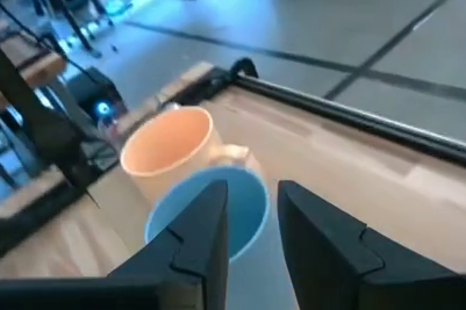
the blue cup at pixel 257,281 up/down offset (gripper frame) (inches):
down 3.7
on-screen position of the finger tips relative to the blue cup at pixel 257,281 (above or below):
above
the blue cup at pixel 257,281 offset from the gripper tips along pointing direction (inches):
2.7
